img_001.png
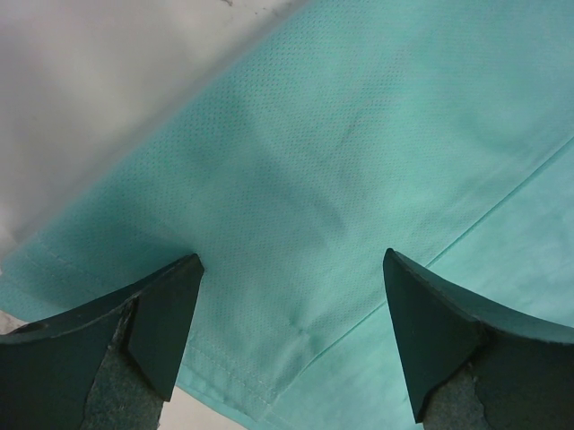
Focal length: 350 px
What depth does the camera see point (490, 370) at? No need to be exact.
That's 7 cm.
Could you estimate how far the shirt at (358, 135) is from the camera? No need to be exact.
Roughly 15 cm from the viewpoint.
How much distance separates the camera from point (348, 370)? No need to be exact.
Maybe 21 cm.
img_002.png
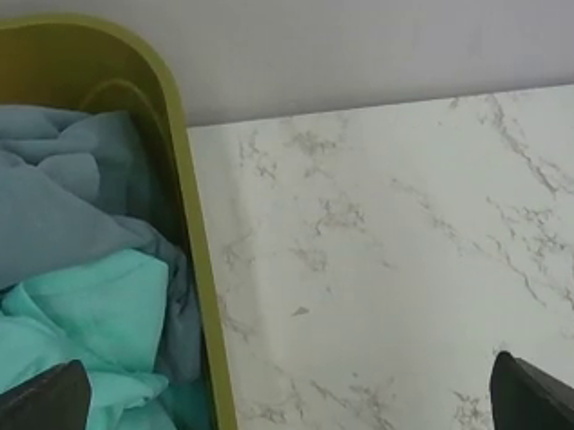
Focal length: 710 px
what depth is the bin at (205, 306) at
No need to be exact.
Approximately 36 cm.
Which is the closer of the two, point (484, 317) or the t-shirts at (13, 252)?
The t-shirts at (13, 252), it seems.
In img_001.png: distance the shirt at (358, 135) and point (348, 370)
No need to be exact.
Roughly 14 cm.
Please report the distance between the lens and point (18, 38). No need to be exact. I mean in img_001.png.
10 cm, roughly.
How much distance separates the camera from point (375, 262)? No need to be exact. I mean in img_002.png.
It's roughly 55 cm from the lens.
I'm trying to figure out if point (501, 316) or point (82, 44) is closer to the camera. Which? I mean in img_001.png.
Point (501, 316) is nearer the lens.
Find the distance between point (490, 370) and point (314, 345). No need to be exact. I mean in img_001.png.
14 cm
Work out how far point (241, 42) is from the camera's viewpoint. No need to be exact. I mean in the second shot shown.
I'd estimate 52 cm.
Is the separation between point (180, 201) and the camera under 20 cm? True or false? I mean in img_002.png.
False.
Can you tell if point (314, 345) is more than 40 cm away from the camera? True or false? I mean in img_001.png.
False.
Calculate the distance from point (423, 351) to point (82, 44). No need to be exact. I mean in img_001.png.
Best guess: 14 cm.
